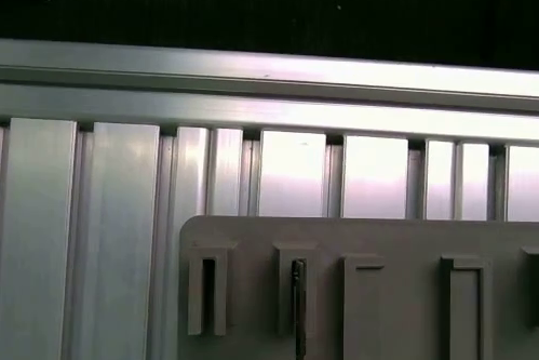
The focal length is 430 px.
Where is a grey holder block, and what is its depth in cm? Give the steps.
Pixel: (468, 275)
Edge pixels: (445, 324), (492, 324)
Size in the image = 492 − 445 = 47 px
Physical size ≈ 2.0 cm
Distance = focal length × physical size / size in the image = 430 × 2.0 / 47 = 18.3 cm
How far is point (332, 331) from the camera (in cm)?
19.3
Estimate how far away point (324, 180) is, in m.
0.203
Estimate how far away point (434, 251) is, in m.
0.196
